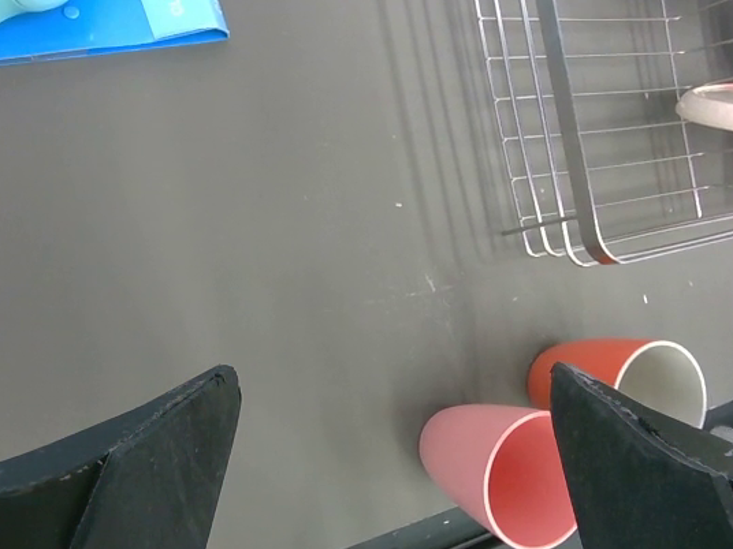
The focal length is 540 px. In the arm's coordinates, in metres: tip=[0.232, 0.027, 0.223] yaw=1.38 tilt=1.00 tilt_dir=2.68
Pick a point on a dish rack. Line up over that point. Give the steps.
Dish rack: at (620, 182)
Going straight down, the gripper lands at: (271, 362)
Gap right in the image ≈ 0.301 m
Gap up in the image ≈ 0.153 m
Image right, in the arm's axes = (cos(yaw), sin(yaw)) = (cos(1.38), sin(1.38)) = (0.190, 0.982)
Image up, in the arm's axes = (-sin(yaw), cos(yaw)) = (-0.982, 0.190)
Move = gap right × image right + gap up × image up = 0.301 × (0.190, 0.982) + 0.153 × (-0.982, 0.190) = (-0.093, 0.325) m
Target = tip + move = (0.232, 0.027) + (-0.093, 0.325) = (0.139, 0.352) m
Distance to move = √((-0.093)² + 0.325²) = 0.338 m
Lined up already (within 0.02 m)? 0.338 ≥ 0.02, so no
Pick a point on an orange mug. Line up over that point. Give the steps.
Orange mug: at (657, 373)
Going straight down, the gripper lands at: (271, 362)
Gap right in the image ≈ 0.265 m
Gap up in the image ≈ -0.011 m
Image right, in the arm's axes = (cos(yaw), sin(yaw)) = (cos(1.38), sin(1.38)) = (0.190, 0.982)
Image up, in the arm's axes = (-sin(yaw), cos(yaw)) = (-0.982, 0.190)
Move = gap right × image right + gap up × image up = 0.265 × (0.190, 0.982) + (-0.011) × (-0.982, 0.190) = (0.061, 0.258) m
Target = tip + move = (0.232, 0.027) + (0.061, 0.258) = (0.293, 0.285) m
Distance to move = √(0.061² + 0.258²) = 0.265 m
Lined up already (within 0.02 m)? 0.265 ≥ 0.02, so no
